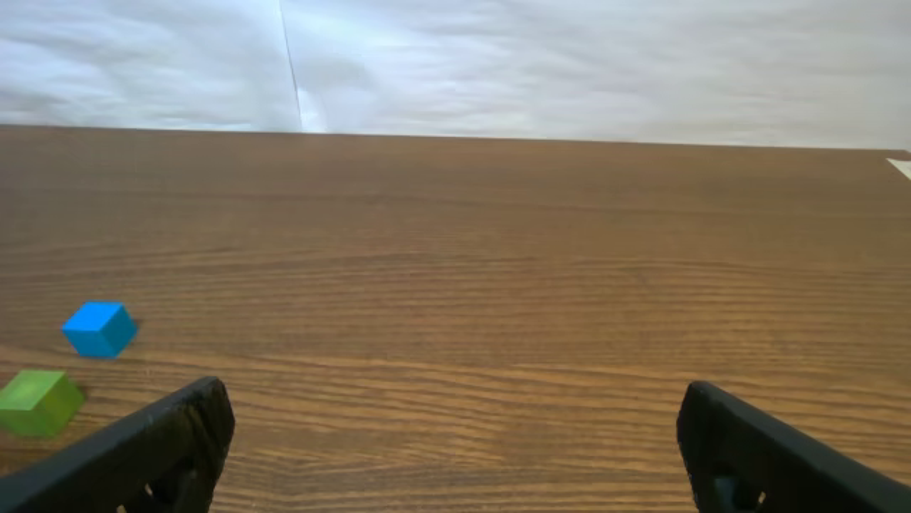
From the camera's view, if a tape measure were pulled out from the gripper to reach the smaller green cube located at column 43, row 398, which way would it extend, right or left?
left
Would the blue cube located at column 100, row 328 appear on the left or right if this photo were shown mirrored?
right
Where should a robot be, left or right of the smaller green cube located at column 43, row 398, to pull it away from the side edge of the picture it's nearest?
right
